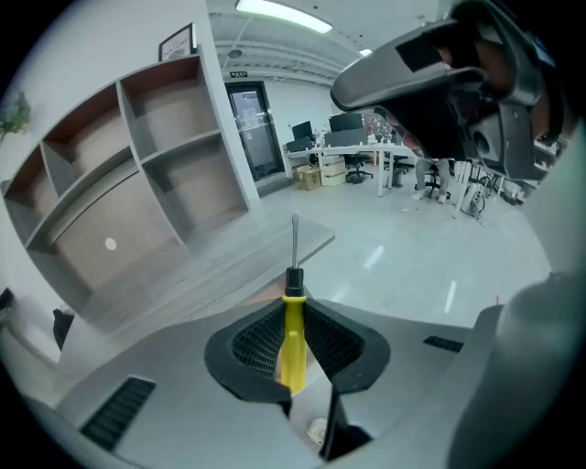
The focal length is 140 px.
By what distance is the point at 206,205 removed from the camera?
1.648ft

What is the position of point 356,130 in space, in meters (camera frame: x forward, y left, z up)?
(1.769, -1.024, 1.618)

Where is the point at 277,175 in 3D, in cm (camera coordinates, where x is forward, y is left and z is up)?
(371.7, 39.0, 162.4)

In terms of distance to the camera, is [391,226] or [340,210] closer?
[391,226]

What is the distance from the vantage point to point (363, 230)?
1440mm

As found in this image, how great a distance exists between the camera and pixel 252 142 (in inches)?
119.56

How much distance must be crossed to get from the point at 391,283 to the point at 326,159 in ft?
8.607

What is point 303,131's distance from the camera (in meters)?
2.711

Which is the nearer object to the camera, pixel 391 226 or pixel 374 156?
pixel 391 226

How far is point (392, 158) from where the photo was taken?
1990 mm

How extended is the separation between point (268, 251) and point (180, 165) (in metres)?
0.464

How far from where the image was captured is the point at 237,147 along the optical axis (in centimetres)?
49.5

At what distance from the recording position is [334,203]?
2.162m

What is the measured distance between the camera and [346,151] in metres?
2.118

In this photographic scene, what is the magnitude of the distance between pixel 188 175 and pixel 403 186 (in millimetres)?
3284

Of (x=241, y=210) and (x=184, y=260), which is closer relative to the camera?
(x=184, y=260)

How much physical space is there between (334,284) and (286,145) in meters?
3.585
